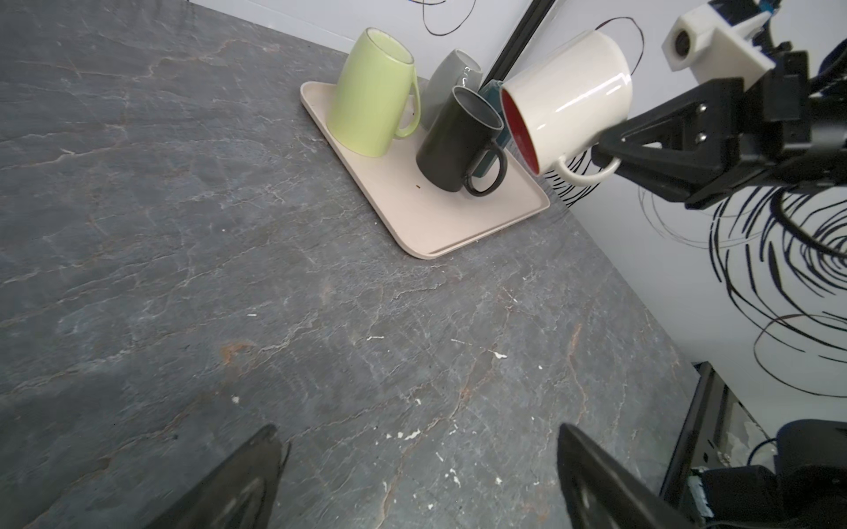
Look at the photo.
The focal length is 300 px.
- how should u move the fingers to reach the black mug near (x=458, y=141) (side, height, depth)
- 5 centimeters right, 5 centimeters up, 33 centimeters forward
- What does the arm have to do, in the gripper's frame, to bring its fingertips to the white mug near (x=568, y=95)?
- 12 centimeters right, 10 centimeters up, 21 centimeters forward
